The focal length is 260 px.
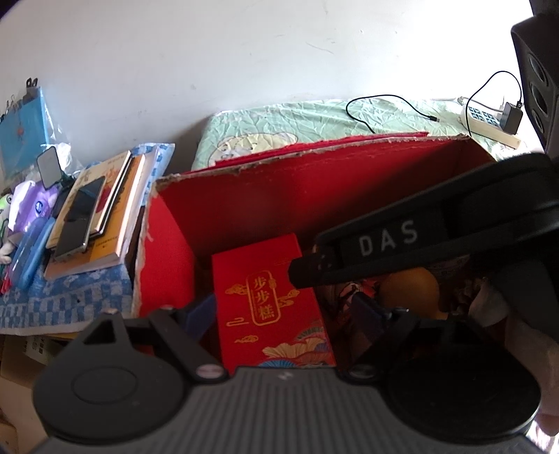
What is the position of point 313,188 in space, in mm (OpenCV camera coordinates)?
(21, -36, 212)

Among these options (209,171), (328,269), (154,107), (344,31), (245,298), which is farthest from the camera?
(154,107)

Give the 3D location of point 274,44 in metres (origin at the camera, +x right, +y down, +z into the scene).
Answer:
(-0.028, -0.379, 0.427)

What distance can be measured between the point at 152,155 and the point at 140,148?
0.191ft

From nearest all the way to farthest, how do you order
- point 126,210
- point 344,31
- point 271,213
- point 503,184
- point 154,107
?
point 503,184
point 271,213
point 126,210
point 344,31
point 154,107

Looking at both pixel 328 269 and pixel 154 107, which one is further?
pixel 154 107

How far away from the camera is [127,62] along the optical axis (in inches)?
15.27

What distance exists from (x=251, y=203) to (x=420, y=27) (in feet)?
1.891

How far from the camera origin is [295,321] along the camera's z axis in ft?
0.607

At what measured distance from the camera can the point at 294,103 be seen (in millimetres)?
528

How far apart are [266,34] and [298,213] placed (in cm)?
42.0

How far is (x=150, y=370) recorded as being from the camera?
0.054 m

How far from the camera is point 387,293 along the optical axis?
7.69 inches

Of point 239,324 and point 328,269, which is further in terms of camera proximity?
point 239,324

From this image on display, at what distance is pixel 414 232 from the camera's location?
64 mm

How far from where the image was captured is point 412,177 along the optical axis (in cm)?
22.8

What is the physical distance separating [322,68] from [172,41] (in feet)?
1.064

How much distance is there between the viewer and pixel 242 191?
0.648 feet

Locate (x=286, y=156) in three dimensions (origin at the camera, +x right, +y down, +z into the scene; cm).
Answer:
(-0.1, -5.4, 18.2)

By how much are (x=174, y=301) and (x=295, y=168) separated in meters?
0.130

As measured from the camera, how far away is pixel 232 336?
0.181 m

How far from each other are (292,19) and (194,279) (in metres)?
0.499

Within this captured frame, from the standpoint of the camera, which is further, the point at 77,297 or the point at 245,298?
the point at 77,297
